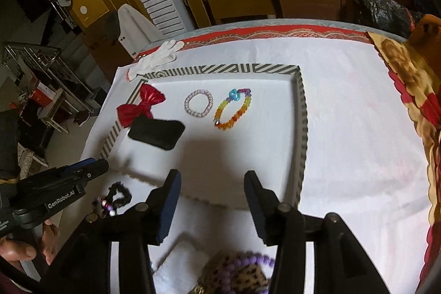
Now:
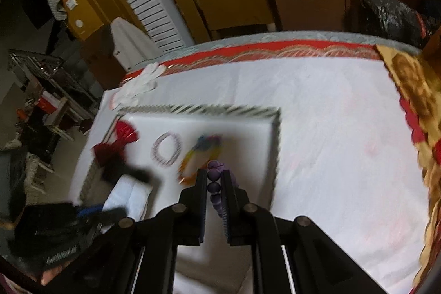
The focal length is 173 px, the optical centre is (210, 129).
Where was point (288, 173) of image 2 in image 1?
[310, 116]
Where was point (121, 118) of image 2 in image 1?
[145, 83]
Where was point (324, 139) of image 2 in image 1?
[333, 93]
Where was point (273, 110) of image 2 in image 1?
[294, 66]
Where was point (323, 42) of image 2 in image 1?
[323, 28]
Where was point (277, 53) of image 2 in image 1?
[285, 34]
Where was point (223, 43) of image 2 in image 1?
[235, 25]
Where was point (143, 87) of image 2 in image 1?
[162, 60]
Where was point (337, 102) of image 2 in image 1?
[339, 69]
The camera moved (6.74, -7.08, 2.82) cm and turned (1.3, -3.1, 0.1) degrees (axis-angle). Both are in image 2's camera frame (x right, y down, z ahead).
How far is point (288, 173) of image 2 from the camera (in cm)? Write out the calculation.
In image 1: (310, 116)
Lens distortion: too large to triangulate
Estimated depth ≈ 19.8 cm
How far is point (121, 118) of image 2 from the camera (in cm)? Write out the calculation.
In image 1: (145, 83)
Lens distortion: too large to triangulate
Estimated depth ≈ 35.6 cm
